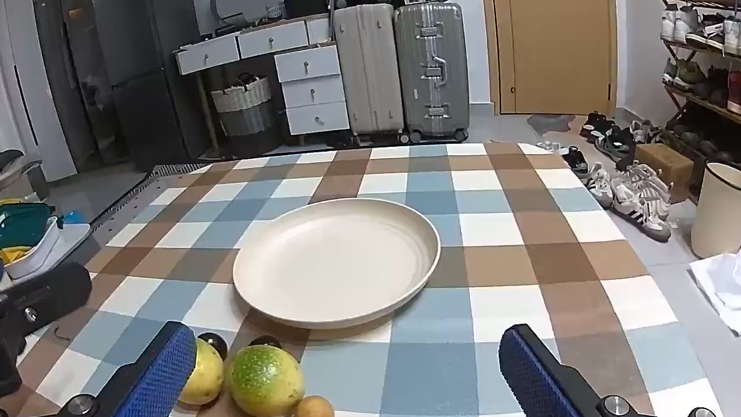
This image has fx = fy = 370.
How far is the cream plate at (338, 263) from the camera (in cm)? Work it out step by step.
Real size ~ 19.4 cm
Edge pixels: (234, 284), (440, 243)
Size in the image = sqrt((440 - 234)**2 + (284 - 243)**2) = 210 px
Distance = focal length * real size / size in the image = 370 * 19.4 / 210 = 34.2 cm
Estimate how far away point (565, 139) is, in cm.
174.3
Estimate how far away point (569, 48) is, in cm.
189.6
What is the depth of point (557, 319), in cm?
25.9
